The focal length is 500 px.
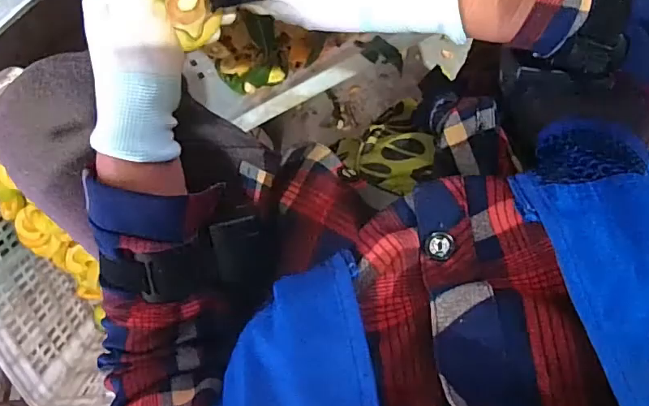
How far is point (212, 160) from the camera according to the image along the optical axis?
39.2 cm

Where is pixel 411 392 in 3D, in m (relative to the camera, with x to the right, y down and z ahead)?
(0.037, 0.080, 0.197)

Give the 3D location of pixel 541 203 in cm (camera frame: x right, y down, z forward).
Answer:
(9.5, 0.2, 20.5)

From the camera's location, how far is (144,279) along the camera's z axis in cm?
30.3

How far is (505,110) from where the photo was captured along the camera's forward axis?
34.1cm

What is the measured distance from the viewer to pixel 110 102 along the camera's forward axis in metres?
0.261

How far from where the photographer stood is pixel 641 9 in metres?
0.181

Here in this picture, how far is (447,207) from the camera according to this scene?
0.249 meters

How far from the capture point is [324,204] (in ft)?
1.070

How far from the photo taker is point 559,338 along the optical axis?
174mm

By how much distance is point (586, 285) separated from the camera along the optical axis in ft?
0.548
